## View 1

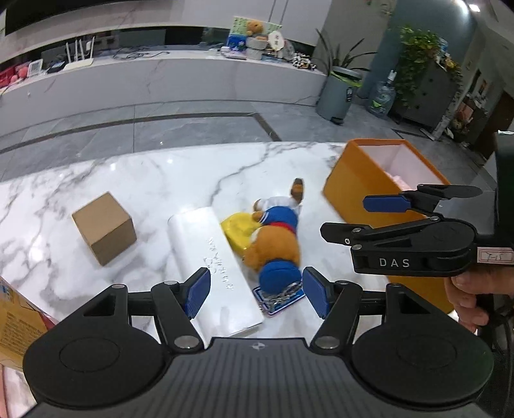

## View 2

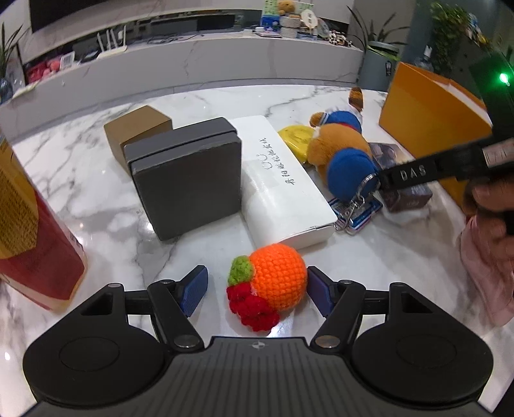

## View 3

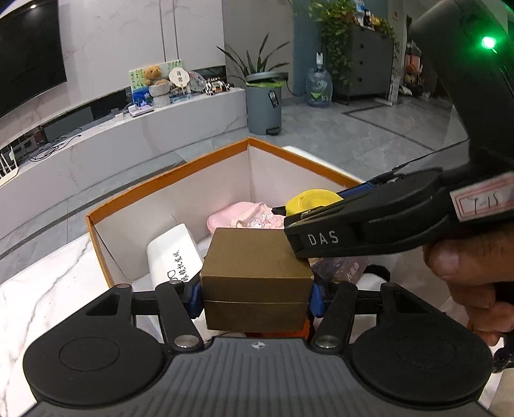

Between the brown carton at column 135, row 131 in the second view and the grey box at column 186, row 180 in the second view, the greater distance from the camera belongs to the brown carton.
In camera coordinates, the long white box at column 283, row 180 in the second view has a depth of 16.4 centimetres.
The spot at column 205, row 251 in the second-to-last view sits 15.7 centimetres from the camera.
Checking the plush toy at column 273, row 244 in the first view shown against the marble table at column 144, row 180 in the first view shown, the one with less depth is the plush toy.
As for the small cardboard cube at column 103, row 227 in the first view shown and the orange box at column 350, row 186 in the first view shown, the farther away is the orange box.
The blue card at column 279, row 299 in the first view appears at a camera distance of 23.5 centimetres.
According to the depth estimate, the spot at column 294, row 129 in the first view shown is 142.6 centimetres from the camera.
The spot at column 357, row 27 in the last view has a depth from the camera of 176.2 centimetres.
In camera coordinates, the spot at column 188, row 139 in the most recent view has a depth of 150.4 centimetres.
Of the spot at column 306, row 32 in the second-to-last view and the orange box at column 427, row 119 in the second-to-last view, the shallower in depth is the orange box at column 427, row 119 in the second-to-last view.
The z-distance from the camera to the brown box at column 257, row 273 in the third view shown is 11.2 centimetres.
